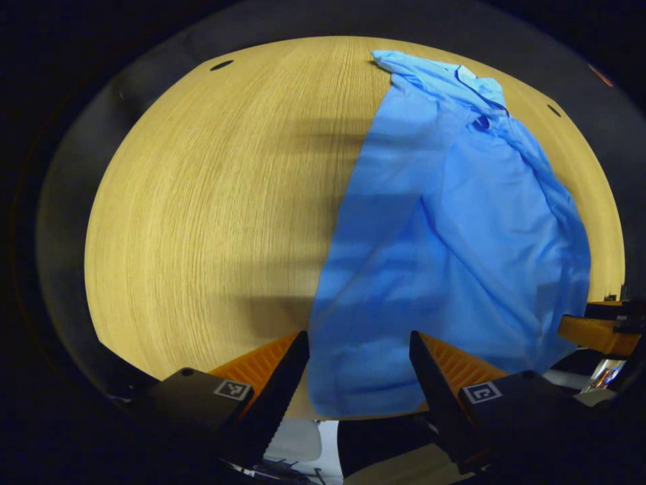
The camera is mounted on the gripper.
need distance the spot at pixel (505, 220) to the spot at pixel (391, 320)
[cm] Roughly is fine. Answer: 16cm or so.
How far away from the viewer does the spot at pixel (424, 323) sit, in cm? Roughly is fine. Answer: It's 15cm away.
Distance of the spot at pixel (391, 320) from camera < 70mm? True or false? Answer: false
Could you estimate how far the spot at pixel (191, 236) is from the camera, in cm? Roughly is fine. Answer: Somewhere near 18cm.
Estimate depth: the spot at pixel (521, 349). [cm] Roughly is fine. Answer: The spot at pixel (521, 349) sits about 13cm away.
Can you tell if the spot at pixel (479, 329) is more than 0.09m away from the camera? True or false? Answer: true
